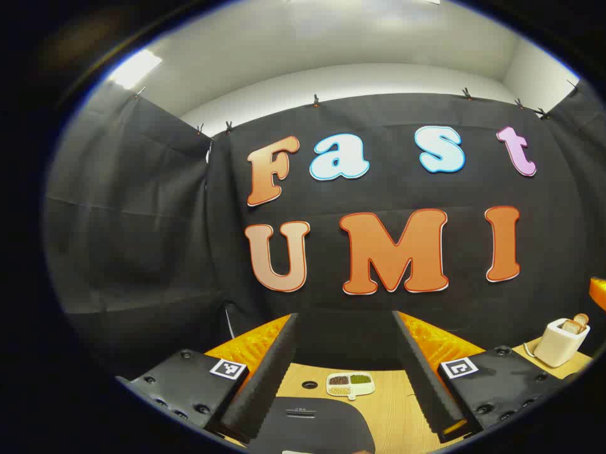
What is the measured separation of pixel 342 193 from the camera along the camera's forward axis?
70.8 cm

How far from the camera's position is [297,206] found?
0.793m

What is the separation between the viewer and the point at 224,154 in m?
1.068

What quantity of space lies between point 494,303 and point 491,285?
0.265 ft

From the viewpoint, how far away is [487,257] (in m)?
0.435

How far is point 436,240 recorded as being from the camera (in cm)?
52.7

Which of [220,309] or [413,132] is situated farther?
[220,309]

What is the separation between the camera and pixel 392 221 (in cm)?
60.6

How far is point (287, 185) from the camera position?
32.76 inches

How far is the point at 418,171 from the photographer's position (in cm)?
58.2

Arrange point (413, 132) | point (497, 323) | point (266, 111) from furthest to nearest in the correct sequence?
point (266, 111) > point (413, 132) > point (497, 323)

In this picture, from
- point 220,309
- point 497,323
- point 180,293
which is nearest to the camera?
point 497,323

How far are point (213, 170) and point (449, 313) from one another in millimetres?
1348

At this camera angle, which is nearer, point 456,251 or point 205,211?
point 456,251

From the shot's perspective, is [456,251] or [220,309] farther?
[220,309]

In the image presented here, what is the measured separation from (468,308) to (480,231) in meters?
0.298

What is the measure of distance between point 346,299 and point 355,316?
8.0 cm

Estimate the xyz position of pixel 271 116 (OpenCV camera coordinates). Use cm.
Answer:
(-20.5, -68.7, 96.6)

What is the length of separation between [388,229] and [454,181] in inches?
11.88

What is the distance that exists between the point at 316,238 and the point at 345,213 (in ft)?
0.484

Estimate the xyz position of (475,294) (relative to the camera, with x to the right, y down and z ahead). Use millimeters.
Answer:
(537, 253, 438)

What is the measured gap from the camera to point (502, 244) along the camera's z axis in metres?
0.408

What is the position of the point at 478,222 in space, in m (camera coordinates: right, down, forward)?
(0.550, -0.019, 0.464)
